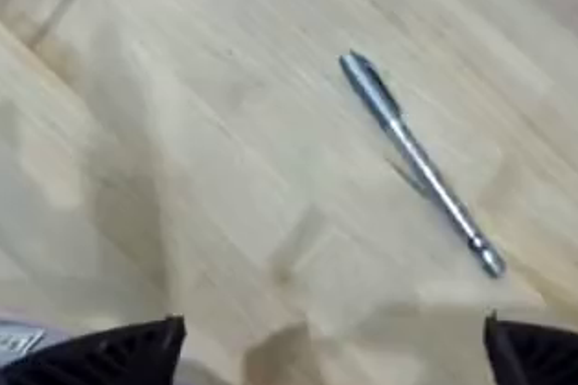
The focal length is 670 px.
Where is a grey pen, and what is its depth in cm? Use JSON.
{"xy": [422, 163], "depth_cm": 35.8}
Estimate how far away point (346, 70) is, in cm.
36.5
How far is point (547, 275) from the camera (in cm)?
35.4
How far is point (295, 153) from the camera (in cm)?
37.0
